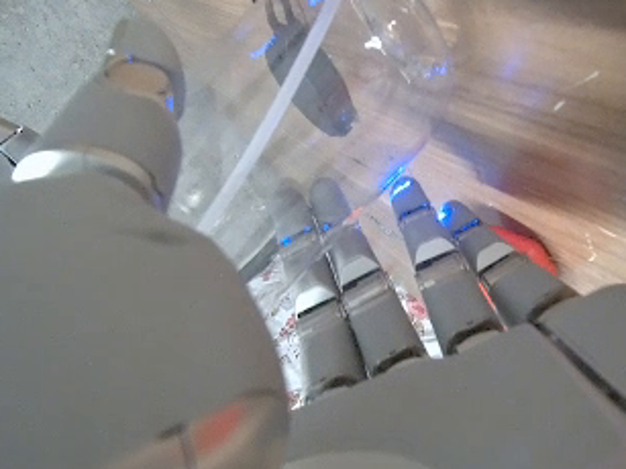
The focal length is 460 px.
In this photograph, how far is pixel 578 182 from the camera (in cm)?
14.3

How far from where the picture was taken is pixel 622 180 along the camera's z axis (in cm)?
12.4

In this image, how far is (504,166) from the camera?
17.5 centimetres

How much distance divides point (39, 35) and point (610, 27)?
86.5 centimetres

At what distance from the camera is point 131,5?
77.6 centimetres

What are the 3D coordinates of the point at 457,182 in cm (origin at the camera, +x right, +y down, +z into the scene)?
(7.6, -2.5, 22.8)

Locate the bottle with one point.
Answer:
(363, 27)

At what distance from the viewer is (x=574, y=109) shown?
12.1 centimetres

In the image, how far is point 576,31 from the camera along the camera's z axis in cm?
10.3

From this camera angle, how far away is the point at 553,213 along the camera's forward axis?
0.170 metres

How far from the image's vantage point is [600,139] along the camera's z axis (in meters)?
0.120

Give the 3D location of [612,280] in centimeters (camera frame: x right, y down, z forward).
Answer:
(12.3, 1.7, 16.8)
